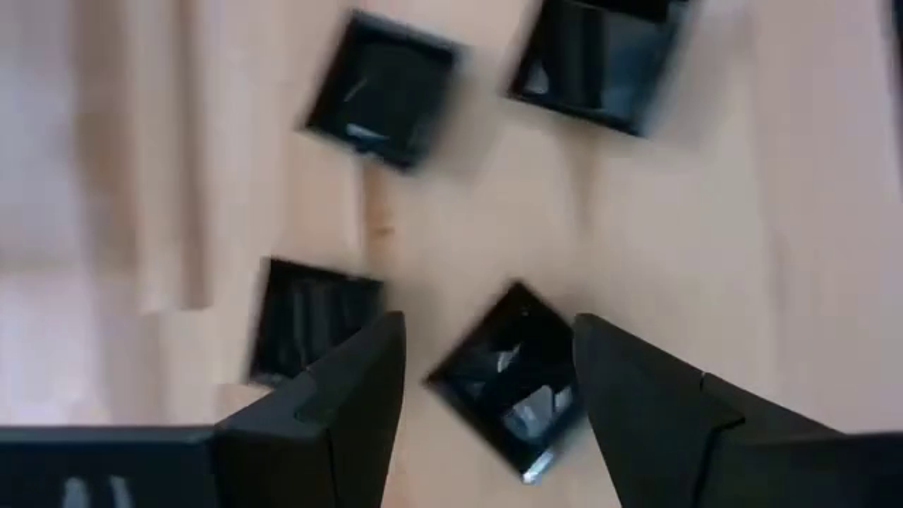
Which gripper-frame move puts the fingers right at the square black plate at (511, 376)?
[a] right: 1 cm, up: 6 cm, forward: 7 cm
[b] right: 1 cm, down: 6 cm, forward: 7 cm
[b]
